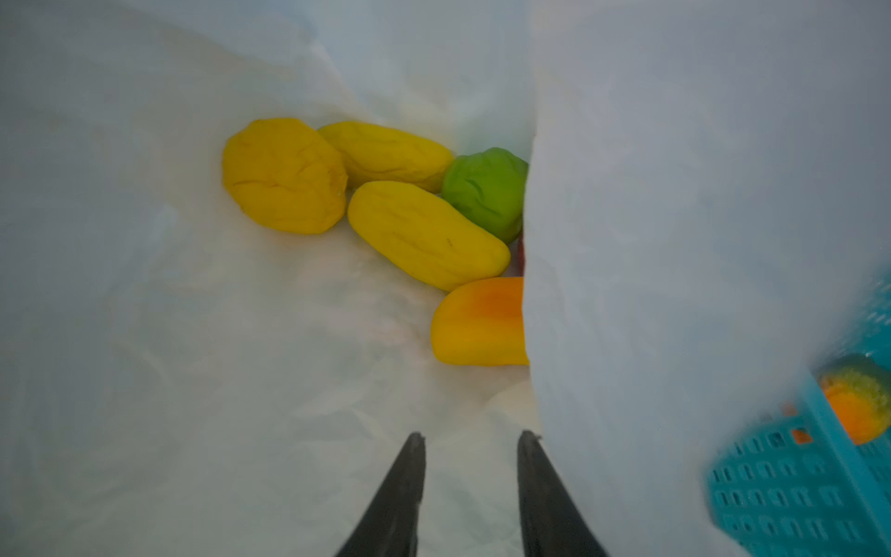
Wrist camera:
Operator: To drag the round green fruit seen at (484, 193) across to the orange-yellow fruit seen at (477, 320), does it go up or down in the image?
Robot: down
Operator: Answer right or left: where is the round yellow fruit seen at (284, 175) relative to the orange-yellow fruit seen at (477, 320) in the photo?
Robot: left
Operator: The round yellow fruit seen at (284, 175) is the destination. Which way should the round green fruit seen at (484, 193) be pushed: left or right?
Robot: left
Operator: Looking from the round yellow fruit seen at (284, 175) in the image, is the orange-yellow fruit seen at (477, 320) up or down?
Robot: down
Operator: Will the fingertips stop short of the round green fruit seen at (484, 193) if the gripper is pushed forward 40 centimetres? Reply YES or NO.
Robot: NO
